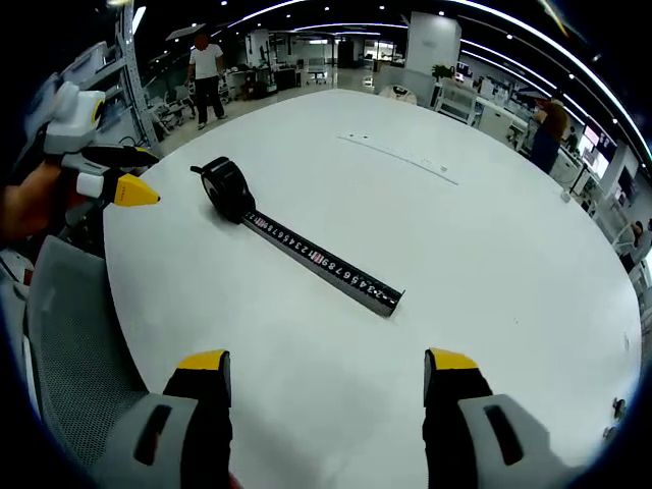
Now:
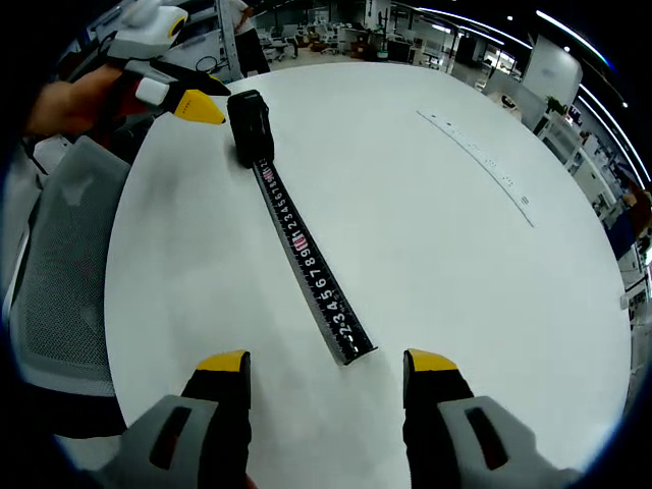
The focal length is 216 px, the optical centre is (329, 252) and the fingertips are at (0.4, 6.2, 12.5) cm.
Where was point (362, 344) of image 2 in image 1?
[392, 297]
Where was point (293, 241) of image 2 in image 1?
[312, 259]
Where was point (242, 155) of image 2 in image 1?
[230, 214]
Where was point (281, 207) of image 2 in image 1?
[288, 241]
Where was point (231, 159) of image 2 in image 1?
[217, 220]
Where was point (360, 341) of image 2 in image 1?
[391, 295]
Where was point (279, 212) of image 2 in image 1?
[289, 245]
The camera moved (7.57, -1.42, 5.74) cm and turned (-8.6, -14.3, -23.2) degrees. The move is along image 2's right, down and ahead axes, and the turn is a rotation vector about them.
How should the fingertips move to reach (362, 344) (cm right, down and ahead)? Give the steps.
In image 1: (392, 297)
Lens distortion: small
Without the rotation = (392, 297) rotated by (8.6, 14.3, 23.2) degrees = (433, 301)
Shift in x = 433 − 362 = 71 px
Pixels from centre = 433 − 329 = 104 px
Depth = (focal length × move right − pixels from centre × move ahead) / shift = (216 × 7.57 − 104 × 5.74) / 71 = (1635.12 − 596.96) / 71 = 1038.16 / 71 = 14.6 cm
Right of the camera ≈ 2.4 cm
Down from the camera ≈ 6.8 cm
From the fingertips = (right, down, depth) − fingertips = (2.4, 6.8, 14.6) − (0.4, 6.2, 12.5) = (2.0, 0.6, 2.1) cm
Would the fingertips close on that exact spot? no
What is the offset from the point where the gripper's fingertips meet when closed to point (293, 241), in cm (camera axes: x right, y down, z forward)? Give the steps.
In image 1: (312, 259)
Lens distortion: small
Without the rotation = (312, 259) rotated by (8.6, 14.3, 23.2) degrees = (370, 231)
Shift in x = 370 − 293 = 77 px
Pixels from centre = 370 − 329 = 41 px
Depth = (focal length × move right − pixels from centre × move ahead) / shift = (216 × 7.57 − 41 × 5.74) / 77 = (1635.12 − 235.34) / 77 = 1399.78 / 77 = 18.2 cm
Right of the camera = (x − centre x) × depth / focal length = (293 − 329) × 18.2 / 216 = -3.0 cm
Down from the camera = (y − centre y) × depth / focal length = (241 − 252) × 18.2 / 216 = -0.9 cm
From the fingertips = (right, down, depth) − fingertips = (-3.0, -0.9, 18.2) − (0.4, 6.2, 12.5) = (-3.4, -7.1, 5.7) cm
Would the fingertips close on that exact spot? no
